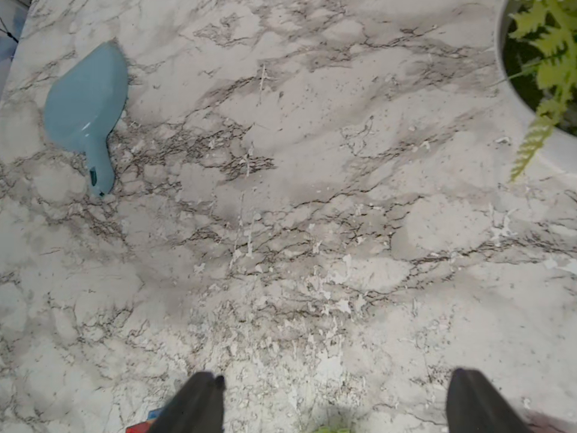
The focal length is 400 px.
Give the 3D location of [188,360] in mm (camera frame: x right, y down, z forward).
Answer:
(-95, 128, 423)

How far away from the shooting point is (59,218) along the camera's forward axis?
55.9 centimetres

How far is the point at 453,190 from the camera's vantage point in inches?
12.65

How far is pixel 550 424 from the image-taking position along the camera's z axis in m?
0.270

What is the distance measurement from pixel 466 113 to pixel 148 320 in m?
0.373

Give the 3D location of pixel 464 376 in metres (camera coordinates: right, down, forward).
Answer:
(0.041, 0.034, 0.094)

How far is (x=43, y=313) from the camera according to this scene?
53.9 cm

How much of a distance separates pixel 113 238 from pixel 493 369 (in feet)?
1.376

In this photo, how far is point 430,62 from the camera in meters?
0.347

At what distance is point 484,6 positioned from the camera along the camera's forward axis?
33.0 cm

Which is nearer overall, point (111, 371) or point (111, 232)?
point (111, 371)

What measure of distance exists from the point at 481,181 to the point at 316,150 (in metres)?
0.153

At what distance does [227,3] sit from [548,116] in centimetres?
42.0

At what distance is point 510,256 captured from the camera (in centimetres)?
29.5

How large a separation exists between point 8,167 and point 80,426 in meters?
0.377

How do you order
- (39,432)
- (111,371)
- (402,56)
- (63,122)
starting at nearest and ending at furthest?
(402,56)
(111,371)
(39,432)
(63,122)

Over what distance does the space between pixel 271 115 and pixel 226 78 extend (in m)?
0.082

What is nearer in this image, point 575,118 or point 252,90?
point 575,118

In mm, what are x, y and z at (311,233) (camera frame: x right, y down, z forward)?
(24, 13, 378)

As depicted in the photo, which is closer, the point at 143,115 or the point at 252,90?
the point at 252,90

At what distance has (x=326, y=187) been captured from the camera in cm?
37.8

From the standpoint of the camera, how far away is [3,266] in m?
0.598

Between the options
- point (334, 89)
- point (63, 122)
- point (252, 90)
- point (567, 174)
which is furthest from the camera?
point (63, 122)
